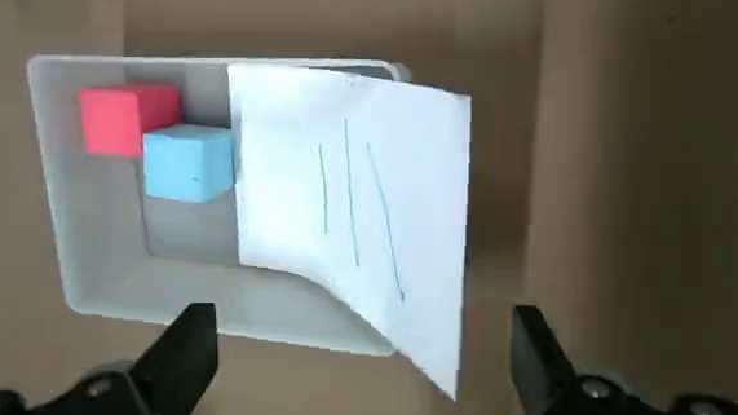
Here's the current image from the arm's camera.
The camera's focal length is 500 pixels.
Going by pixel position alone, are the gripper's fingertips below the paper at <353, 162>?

yes

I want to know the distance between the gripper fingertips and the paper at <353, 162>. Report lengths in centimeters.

29.1

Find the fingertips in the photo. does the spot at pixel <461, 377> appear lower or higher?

lower

